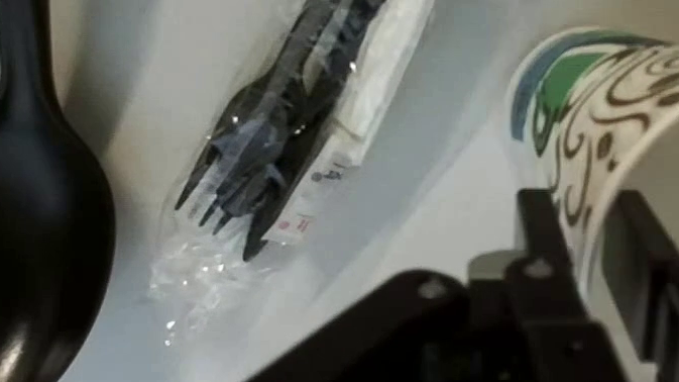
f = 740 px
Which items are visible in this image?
Cup, wrapped cutlery, black utensil, gripper
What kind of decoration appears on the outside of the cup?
The cup is decorated with dark swirls and areas of green and blue.
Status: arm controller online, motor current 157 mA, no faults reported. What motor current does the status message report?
157 mA
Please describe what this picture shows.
A black robotic gripper is positioned around a patterned paper cup on a pale surface, near a clear plastic packet of black cutlery and a large, rounded black utensil.
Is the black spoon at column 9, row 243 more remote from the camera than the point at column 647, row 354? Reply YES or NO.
YES
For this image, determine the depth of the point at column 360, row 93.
23.7 centimeters
